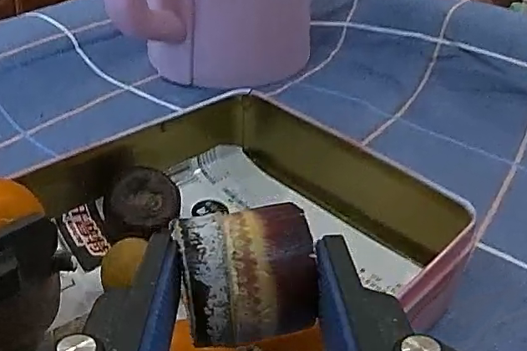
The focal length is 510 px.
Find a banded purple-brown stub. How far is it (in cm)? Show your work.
Location: (247, 267)
Edge pixels: (238, 211), (260, 340)
Size in the image = √((260 - 238)² + (340 - 211)²) = 131 px
True size ≈ 3.0 cm
Depth = focal length · true size / size in the image = 510 · 3.0 / 131 = 11.7 cm
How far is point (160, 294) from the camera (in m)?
0.09
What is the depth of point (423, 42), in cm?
38.9
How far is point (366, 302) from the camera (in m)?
0.09
